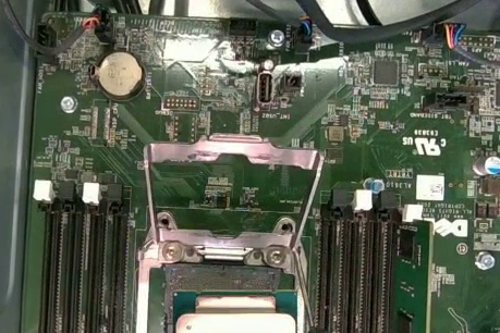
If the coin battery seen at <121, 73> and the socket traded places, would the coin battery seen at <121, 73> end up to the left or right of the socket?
right
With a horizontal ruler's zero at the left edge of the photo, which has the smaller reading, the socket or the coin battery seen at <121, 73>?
the coin battery
